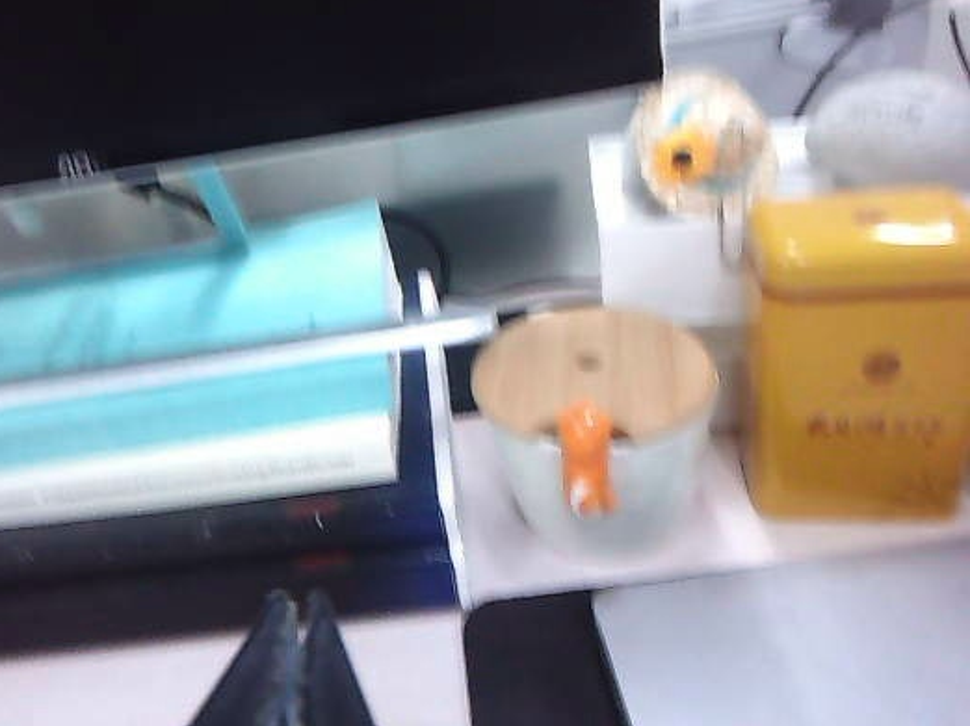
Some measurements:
fingertips to the yellow rectangular tin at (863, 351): 31.2 cm.
